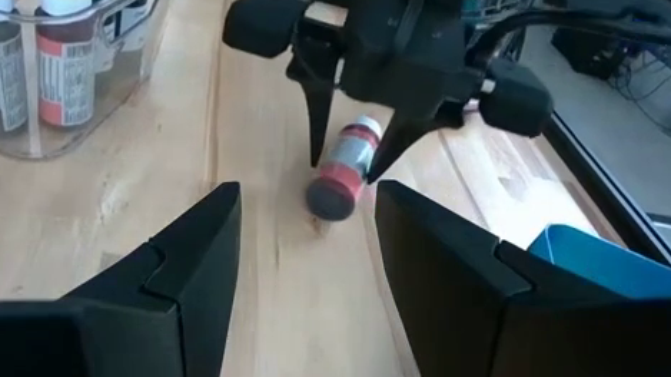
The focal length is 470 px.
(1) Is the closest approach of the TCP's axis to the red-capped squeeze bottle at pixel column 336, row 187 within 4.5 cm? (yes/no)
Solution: No.
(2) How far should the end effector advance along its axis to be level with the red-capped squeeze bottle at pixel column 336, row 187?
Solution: 16.6 cm.
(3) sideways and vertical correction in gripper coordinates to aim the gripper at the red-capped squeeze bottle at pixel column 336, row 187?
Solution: Right: 2.8 cm, then down: 8.3 cm.
